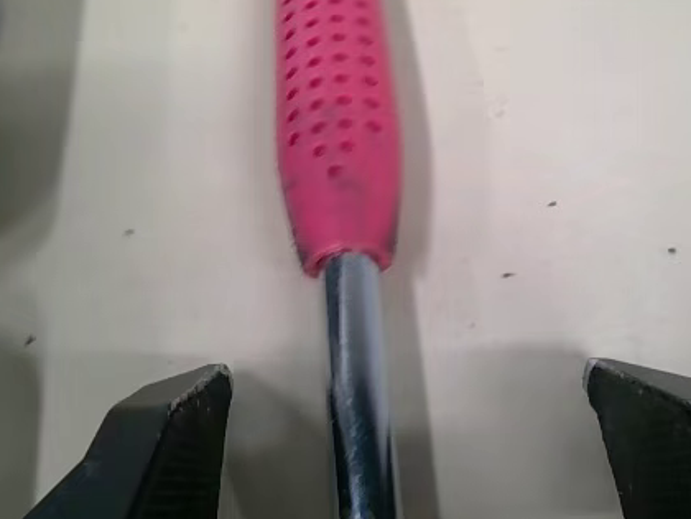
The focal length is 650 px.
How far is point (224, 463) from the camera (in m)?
0.101
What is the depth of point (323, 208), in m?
0.100
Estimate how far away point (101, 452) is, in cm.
6.8
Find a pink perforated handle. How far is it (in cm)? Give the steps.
Location: (339, 124)
Endpoints: (278, 106), (393, 99)
Span in pixels = √((393 - 278)² + (106 - 99)²) = 115 px
Real span ≈ 2.0 cm
Distance = focal length × real span / span in pixels = 650 × 2.0 / 115 = 11.3 cm
